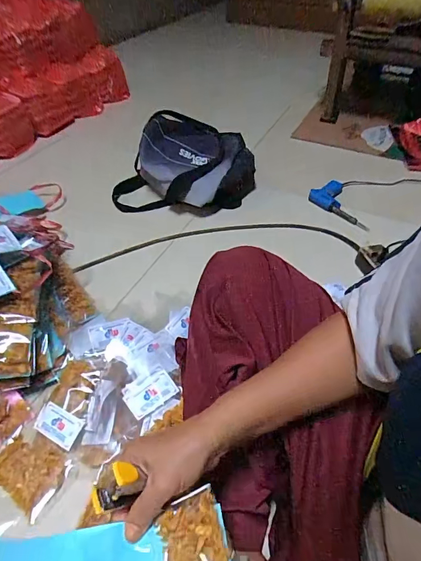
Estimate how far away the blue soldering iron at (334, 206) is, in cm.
93.1
